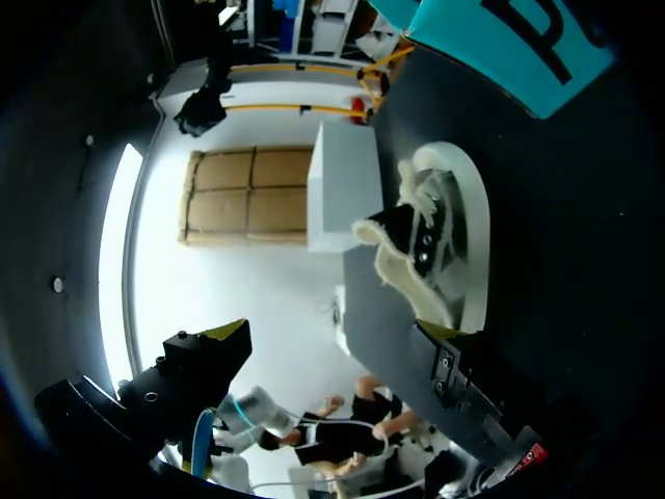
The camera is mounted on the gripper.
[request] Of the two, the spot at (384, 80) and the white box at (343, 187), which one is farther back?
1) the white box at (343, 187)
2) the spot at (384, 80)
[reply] 2
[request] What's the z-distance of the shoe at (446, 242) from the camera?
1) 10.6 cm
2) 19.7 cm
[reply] 2
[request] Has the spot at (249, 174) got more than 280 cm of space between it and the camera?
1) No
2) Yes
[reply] 1
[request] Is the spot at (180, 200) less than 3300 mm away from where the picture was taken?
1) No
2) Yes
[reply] 2
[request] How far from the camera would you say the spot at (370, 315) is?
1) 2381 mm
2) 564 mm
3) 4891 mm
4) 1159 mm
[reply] 2
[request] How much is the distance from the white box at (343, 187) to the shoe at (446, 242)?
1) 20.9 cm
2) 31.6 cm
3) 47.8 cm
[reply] 2
